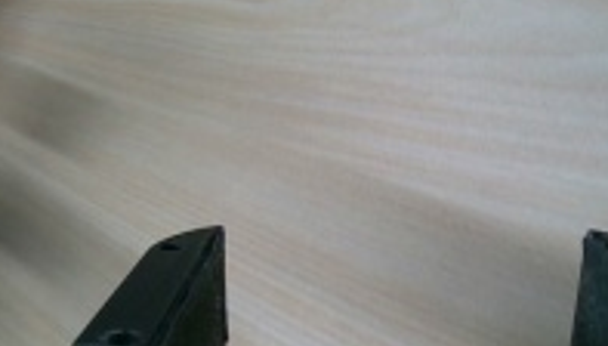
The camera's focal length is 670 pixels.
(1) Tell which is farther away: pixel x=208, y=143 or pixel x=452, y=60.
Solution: Pixel x=208, y=143
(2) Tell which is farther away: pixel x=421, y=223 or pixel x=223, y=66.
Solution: Pixel x=223, y=66
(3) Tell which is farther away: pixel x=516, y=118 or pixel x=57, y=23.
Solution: Pixel x=57, y=23
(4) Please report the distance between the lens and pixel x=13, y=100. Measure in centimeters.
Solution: 29.8 cm
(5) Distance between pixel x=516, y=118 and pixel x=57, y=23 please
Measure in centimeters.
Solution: 22.0 cm
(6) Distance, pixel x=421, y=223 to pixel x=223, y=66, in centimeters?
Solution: 9.6 cm
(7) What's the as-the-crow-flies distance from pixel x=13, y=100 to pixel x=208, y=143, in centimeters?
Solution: 12.9 cm
